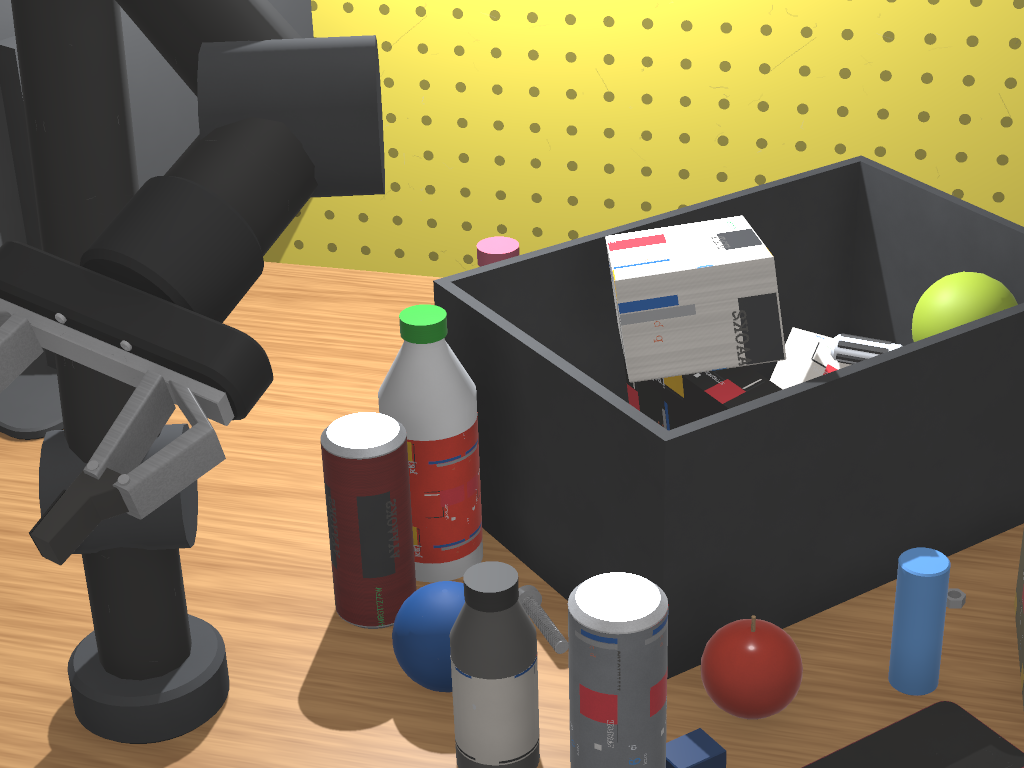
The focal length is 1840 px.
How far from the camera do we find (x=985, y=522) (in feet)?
4.07

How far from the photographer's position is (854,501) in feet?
3.79

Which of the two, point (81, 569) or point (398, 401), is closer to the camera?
point (398, 401)

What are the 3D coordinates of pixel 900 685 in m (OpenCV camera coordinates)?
(0.233, 0.181, 1.105)

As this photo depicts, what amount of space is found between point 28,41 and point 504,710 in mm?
438

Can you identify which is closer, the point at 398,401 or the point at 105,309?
the point at 105,309

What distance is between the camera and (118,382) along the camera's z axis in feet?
3.29

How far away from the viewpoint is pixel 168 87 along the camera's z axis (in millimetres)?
1509

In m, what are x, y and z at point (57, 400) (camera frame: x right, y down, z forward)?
(-0.354, 0.013, 1.438)

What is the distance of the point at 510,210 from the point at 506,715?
0.76m

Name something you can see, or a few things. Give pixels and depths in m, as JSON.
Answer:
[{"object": "bottle", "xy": [437, 445], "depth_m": 1.174}]

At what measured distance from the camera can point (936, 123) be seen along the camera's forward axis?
1553 millimetres

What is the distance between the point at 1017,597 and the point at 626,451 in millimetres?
282

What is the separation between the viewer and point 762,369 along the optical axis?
1.43 meters

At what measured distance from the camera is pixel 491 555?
1250mm

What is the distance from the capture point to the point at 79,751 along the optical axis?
1082 millimetres

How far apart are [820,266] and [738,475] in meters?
0.38

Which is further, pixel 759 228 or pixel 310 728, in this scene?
pixel 759 228
